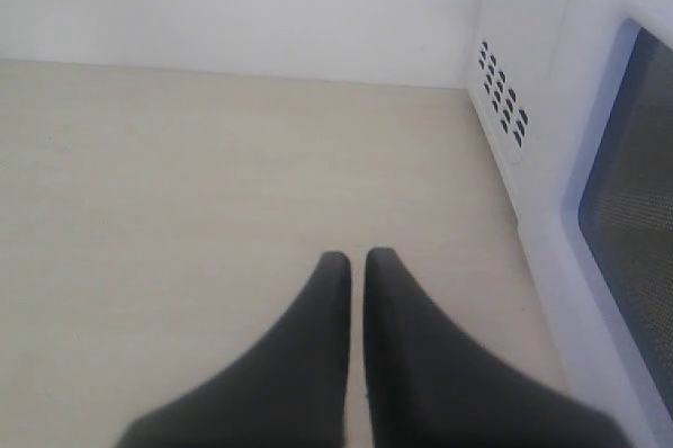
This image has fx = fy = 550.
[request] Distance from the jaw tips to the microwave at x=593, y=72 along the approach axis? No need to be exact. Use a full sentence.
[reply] Counting only the direction the gripper points, the microwave at x=593, y=72 is ahead of the jaw tips by 14 cm.
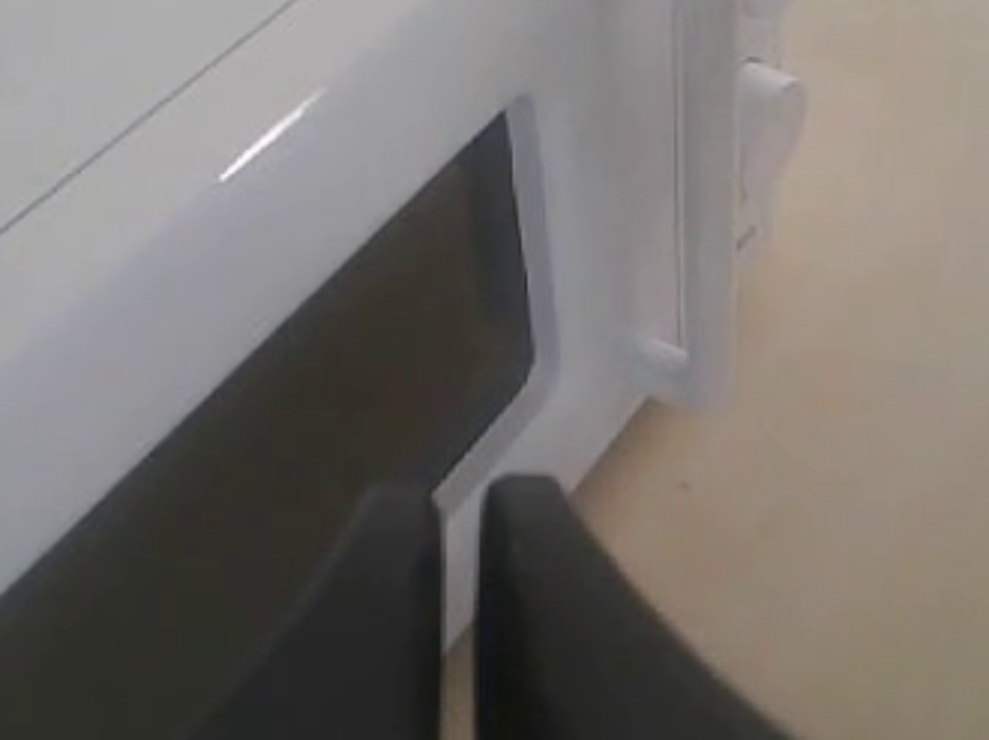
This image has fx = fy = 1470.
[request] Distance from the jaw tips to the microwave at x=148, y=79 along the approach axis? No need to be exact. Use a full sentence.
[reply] Counting only the direction the gripper points, the microwave at x=148, y=79 is ahead of the jaw tips by 22 cm.
